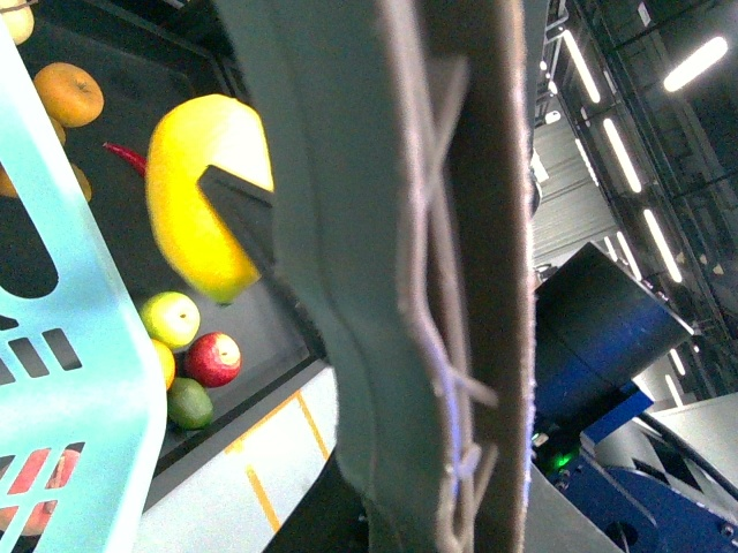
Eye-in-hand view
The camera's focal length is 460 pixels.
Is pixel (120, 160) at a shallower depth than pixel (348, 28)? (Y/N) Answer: N
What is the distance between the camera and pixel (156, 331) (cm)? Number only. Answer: 60.3
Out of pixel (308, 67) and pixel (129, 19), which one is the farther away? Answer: pixel (129, 19)
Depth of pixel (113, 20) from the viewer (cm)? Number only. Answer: 75.6
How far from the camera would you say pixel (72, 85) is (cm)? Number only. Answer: 60.8
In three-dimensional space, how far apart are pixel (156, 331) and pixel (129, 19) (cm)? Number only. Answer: 55.7
